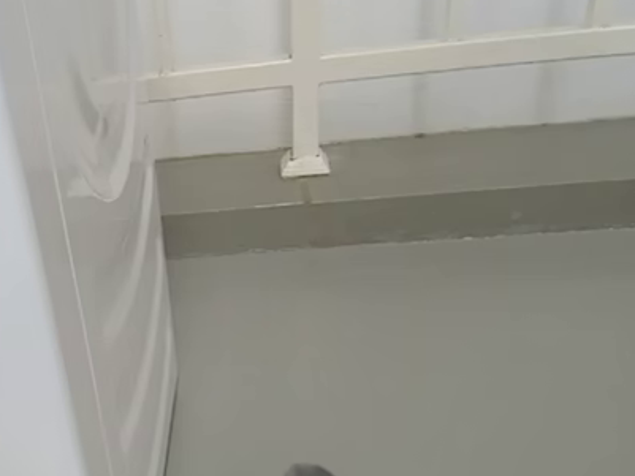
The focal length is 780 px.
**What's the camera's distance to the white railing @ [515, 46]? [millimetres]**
1415 mm

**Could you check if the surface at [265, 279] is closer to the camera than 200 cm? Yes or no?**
yes

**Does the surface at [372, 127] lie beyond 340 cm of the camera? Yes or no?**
no

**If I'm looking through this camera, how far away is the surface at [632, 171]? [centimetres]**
133.7 cm

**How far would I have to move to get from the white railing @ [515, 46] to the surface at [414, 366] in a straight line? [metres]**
0.629 m

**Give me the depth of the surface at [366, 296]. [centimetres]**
116.8 cm

